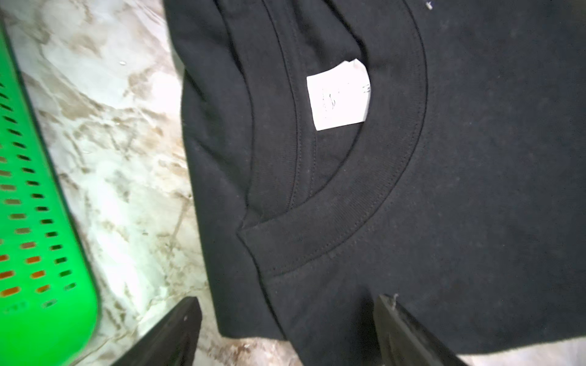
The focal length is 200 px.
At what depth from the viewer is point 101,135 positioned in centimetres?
13.6

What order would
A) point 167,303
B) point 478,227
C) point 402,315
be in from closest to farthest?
point 402,315 → point 478,227 → point 167,303

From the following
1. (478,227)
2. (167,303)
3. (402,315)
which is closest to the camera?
(402,315)

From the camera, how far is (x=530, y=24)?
101mm

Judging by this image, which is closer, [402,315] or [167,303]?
[402,315]

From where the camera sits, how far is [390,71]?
0.11 meters

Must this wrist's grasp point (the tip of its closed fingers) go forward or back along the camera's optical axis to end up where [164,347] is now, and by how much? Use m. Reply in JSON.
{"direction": "back", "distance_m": 0.030}

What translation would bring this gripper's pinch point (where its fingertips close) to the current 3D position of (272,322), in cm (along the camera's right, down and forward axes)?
(-1.0, 1.8, 1.6)

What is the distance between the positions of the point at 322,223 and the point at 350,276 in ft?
0.10

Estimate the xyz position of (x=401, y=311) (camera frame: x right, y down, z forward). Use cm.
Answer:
(4.4, 4.5, 8.0)

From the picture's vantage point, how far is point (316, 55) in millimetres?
117

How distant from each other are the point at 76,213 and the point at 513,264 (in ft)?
0.84

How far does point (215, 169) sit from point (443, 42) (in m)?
0.14

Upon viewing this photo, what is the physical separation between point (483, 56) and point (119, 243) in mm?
233

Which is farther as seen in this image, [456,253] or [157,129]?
[157,129]

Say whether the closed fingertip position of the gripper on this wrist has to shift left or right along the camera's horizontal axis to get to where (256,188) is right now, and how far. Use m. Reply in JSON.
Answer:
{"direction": "left", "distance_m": 0.019}

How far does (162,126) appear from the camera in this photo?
0.13 m

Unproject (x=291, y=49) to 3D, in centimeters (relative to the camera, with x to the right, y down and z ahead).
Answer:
(0.1, -7.3, 11.5)

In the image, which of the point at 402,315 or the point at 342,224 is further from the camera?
the point at 342,224

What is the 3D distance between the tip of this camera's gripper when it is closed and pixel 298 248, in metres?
0.03

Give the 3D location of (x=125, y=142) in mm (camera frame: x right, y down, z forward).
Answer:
(-108, -28, 134)

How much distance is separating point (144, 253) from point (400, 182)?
159 mm

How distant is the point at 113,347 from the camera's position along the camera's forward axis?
0.13 metres

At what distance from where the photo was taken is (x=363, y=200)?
0.11 m

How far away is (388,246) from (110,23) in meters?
0.22

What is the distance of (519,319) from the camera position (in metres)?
0.10

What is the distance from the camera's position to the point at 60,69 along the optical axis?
0.458 ft
